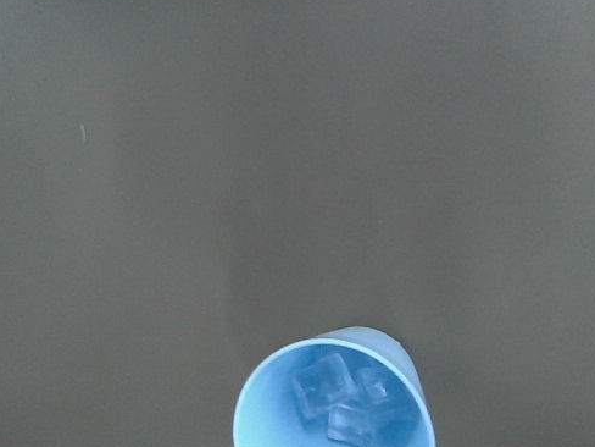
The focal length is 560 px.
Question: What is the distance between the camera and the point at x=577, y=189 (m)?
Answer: About 0.264 m

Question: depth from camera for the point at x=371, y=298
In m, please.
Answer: About 0.291 m

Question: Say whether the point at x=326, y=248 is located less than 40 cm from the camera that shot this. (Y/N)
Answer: Y

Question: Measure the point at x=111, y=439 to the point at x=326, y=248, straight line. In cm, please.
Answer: About 17.1 cm

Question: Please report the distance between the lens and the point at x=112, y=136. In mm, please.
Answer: About 331 mm

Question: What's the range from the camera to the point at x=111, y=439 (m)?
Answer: About 0.333 m

